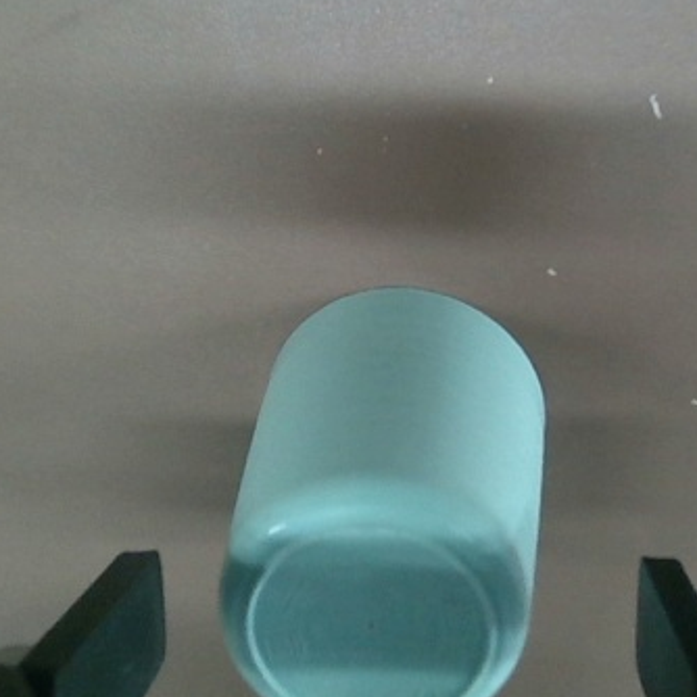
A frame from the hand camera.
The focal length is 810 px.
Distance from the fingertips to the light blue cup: 3.3 cm.
